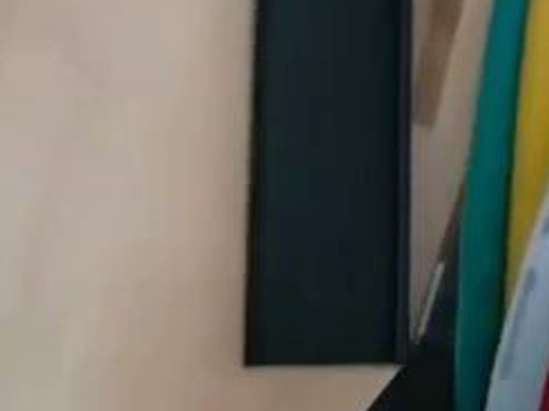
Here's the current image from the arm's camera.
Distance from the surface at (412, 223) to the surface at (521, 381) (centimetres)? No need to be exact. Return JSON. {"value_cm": 17}
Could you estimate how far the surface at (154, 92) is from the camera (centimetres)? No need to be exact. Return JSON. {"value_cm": 24}
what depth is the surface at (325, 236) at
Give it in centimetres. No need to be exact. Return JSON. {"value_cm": 23}
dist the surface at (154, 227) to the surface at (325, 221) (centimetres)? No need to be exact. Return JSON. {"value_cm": 5}
